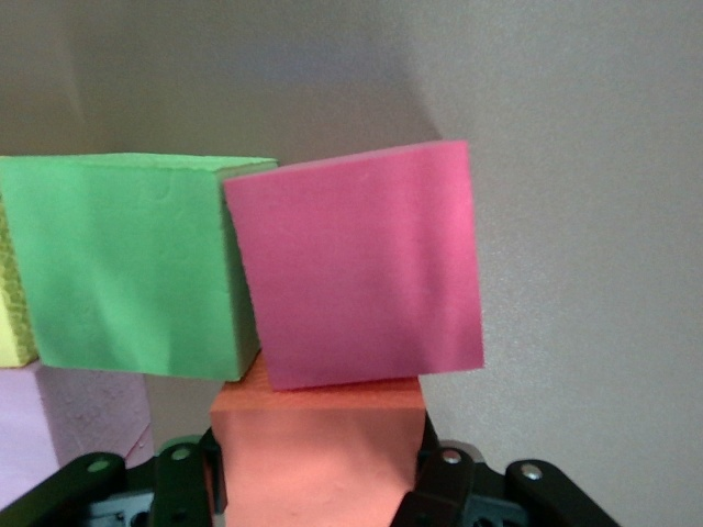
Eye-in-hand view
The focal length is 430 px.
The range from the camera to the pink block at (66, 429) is 14.0 centimetres.
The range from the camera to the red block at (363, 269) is 10.5 centimetres.
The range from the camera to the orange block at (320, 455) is 11.7 centimetres.
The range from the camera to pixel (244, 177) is 10.3 centimetres.
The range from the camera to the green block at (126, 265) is 11.0 centimetres.
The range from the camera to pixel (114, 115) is 15.8 centimetres.
